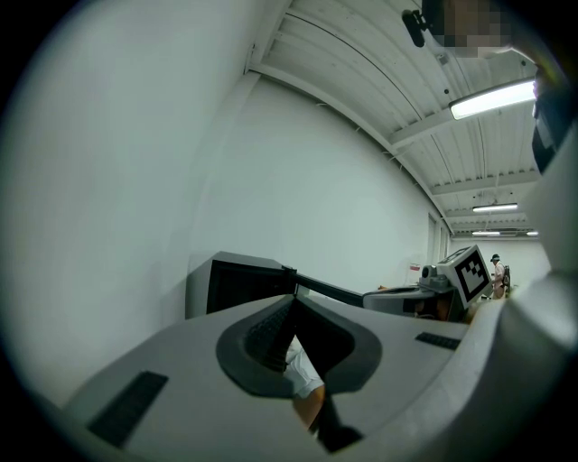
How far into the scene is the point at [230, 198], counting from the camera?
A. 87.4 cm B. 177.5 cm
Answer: A
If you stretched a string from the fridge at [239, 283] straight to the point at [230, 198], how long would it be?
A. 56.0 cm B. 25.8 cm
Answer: A
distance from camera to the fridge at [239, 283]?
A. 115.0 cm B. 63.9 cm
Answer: B
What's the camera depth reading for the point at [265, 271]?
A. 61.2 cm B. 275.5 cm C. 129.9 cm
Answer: A
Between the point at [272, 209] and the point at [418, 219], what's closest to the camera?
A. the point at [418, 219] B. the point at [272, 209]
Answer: B
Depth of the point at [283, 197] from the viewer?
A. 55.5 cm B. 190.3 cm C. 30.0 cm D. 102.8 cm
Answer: D
